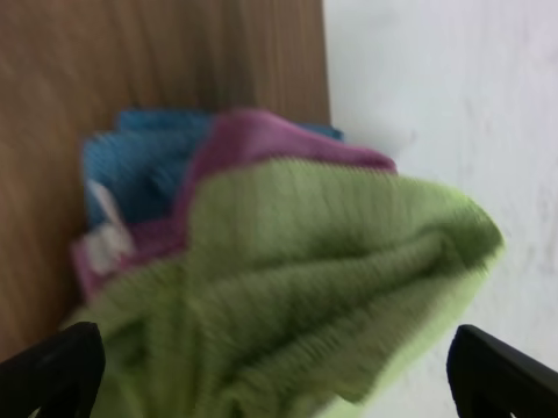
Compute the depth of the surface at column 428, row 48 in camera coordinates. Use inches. 9.7 in.
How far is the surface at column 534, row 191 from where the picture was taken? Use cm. 23.7 cm.
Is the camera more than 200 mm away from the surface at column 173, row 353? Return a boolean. False
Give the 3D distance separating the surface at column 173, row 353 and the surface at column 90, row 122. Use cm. 10.7 cm.
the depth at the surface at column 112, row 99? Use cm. 17.1 cm.
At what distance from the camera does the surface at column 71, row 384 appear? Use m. 0.082 m.
